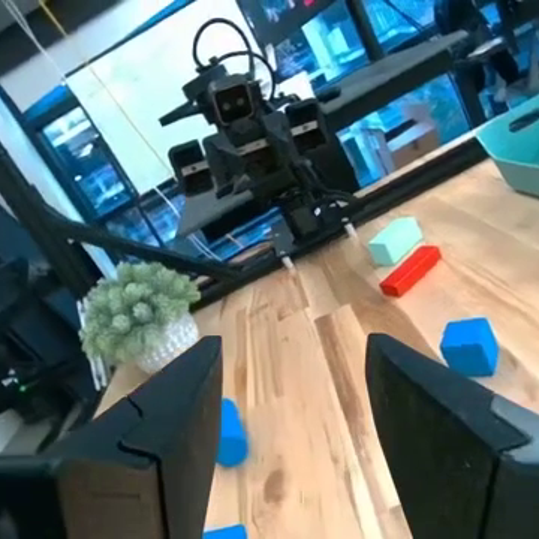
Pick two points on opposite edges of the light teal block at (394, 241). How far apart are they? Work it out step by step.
Actual size ≈ 6.9 cm
Opposite edges: (374, 261), (416, 222)
Size in the image = sqrt((416 - 374)^2 + (261 - 222)^2) = 57 px
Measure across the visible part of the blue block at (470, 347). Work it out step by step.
Actual size ≈ 3.9 cm
Opposite edges: (440, 347), (497, 347)
Size in the image = 497 - 440 = 57 px
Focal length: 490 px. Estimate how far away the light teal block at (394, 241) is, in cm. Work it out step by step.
Depth = focal length * actual size / size in the image = 490 * 6.9 / 57 = 59.3 cm
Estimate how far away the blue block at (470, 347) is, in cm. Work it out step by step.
Depth = focal length * actual size / size in the image = 490 * 3.9 / 57 = 33.5 cm
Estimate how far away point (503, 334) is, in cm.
37.3
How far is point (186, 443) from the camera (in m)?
0.07
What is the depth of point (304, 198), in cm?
73.8
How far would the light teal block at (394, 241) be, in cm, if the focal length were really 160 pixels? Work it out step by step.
Depth = focal length * actual size / size in the image = 160 * 6.9 / 57 = 19.4 cm
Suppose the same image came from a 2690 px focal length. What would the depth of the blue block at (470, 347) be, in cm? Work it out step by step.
Depth = focal length * actual size / size in the image = 2690 * 3.9 / 57 = 184.1 cm
